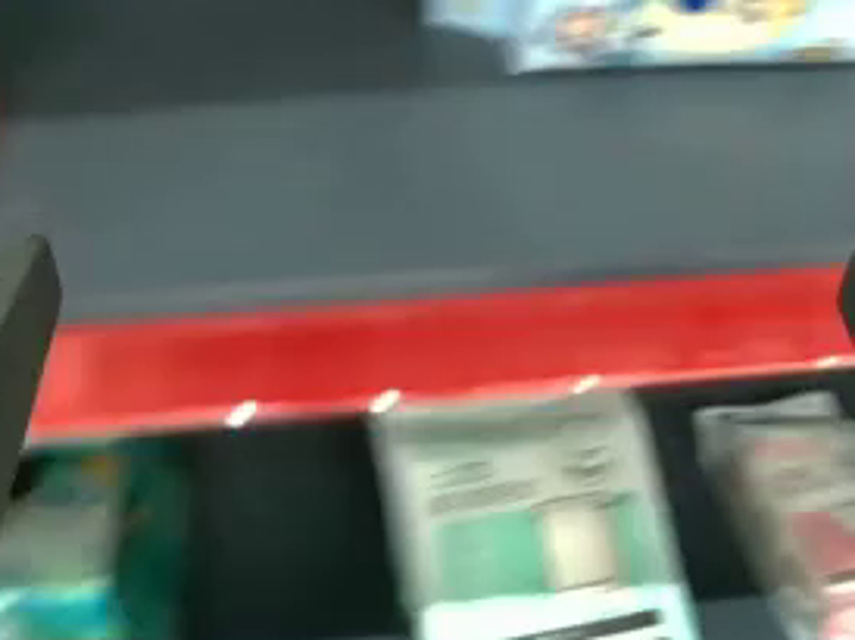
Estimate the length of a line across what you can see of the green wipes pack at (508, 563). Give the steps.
Physical span ≈ 18.7 cm
Endpoints: (404, 587), (669, 526)
Span in the image = √((669 - 404)² + (587 - 526)²) = 272 px
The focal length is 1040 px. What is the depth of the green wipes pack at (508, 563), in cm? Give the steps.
Depth = focal length × physical span / span in the image = 1040 × 18.7 / 272 = 71.5 cm
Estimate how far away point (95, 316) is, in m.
0.384
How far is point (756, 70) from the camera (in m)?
0.500
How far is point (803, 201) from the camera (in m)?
0.420
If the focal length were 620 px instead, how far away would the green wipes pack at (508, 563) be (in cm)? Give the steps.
Depth = focal length × physical span / span in the image = 620 × 18.7 / 272 = 42.6 cm
